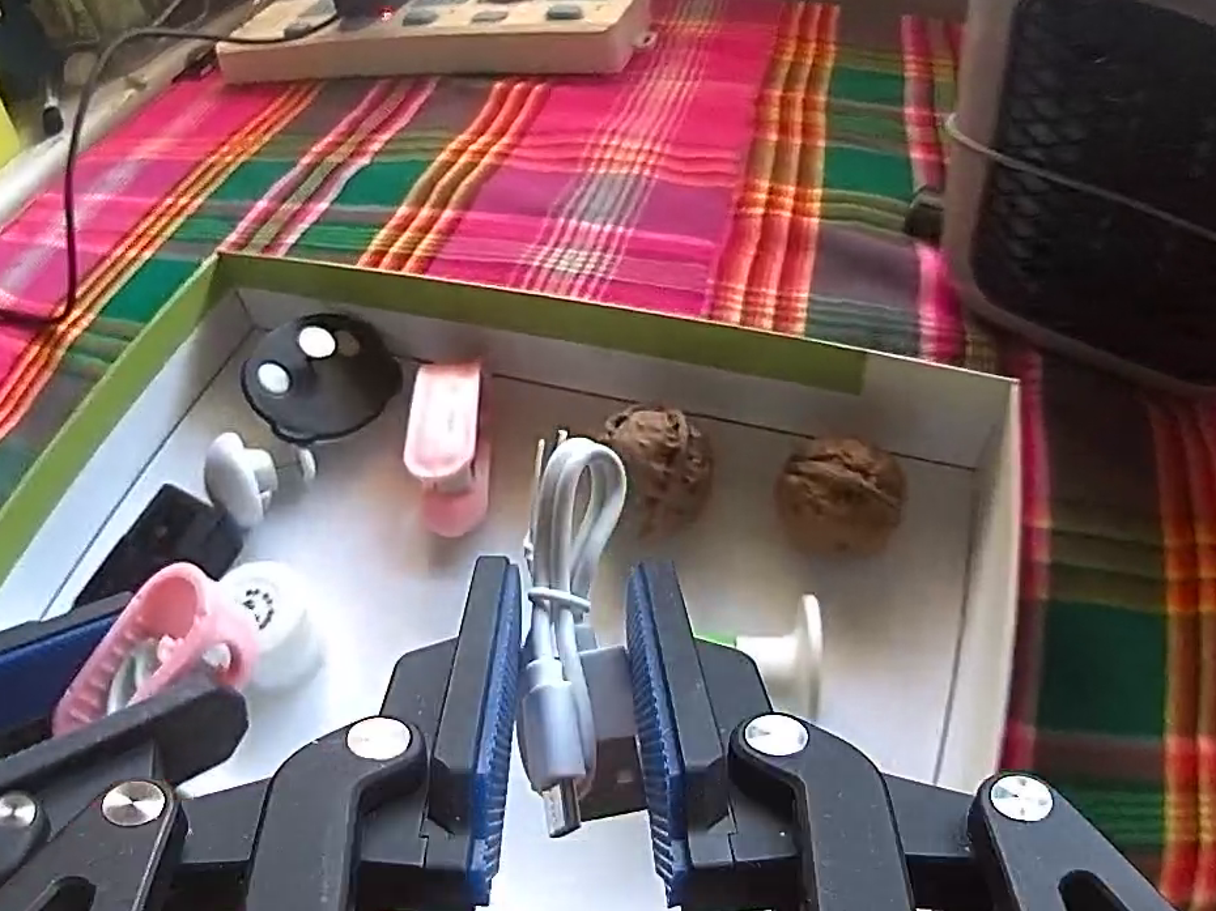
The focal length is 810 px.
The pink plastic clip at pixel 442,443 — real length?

44 mm

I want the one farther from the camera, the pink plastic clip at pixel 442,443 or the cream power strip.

The cream power strip

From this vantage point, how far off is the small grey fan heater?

148 mm

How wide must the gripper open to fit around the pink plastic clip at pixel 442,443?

20 mm

